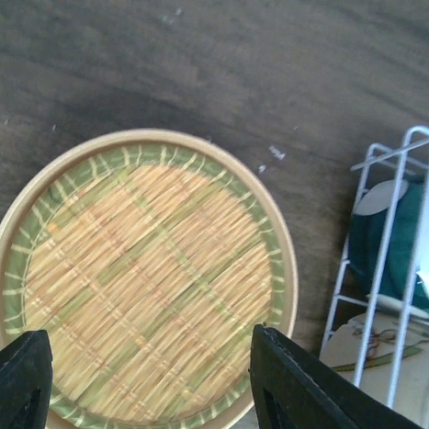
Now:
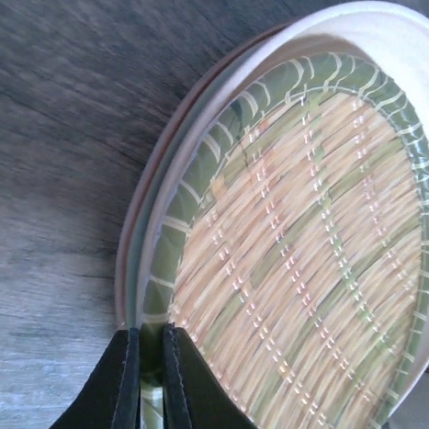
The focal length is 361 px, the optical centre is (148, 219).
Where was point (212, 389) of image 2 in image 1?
on the gripper
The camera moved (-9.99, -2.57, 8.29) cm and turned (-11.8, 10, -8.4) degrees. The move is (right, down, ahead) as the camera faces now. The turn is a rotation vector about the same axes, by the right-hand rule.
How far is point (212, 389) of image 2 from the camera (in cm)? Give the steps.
Match in image 1: it moves with the camera, so can't triangulate
Estimated depth ≈ 6.1 cm
